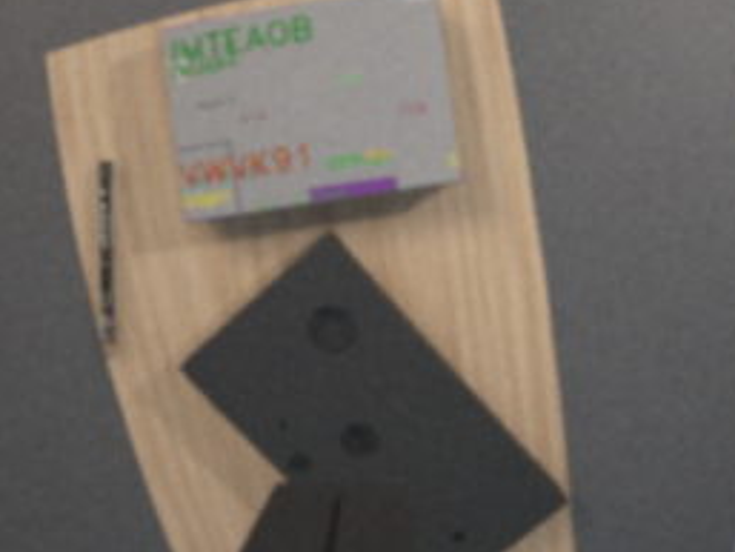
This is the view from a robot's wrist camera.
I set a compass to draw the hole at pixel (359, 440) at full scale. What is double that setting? Approximately 19 mm.
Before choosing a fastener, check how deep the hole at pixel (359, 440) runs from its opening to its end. Approximately 7 mm.
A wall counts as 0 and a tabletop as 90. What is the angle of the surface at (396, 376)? Approximately 90°.
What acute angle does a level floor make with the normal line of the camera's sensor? Approximately 80°.
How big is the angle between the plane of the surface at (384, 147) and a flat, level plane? Approximately 0°.
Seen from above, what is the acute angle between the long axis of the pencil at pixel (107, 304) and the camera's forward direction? Approximately 3°.
